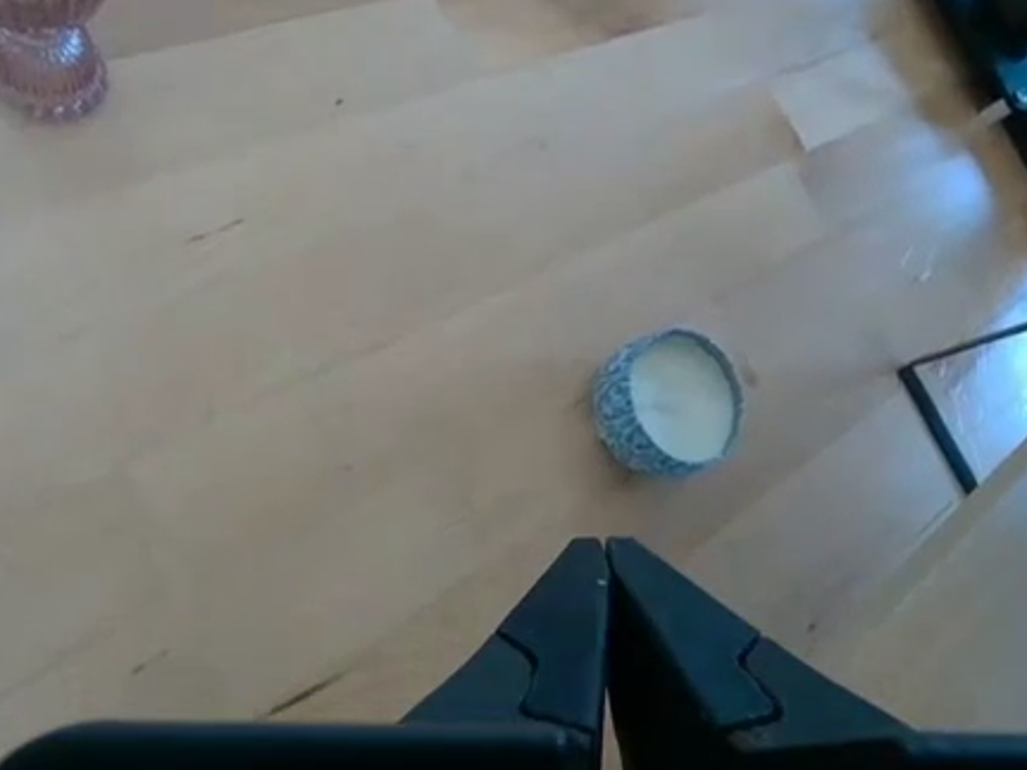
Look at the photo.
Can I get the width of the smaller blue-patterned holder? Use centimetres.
approximately 6.8 cm
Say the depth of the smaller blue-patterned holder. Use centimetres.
approximately 32.2 cm
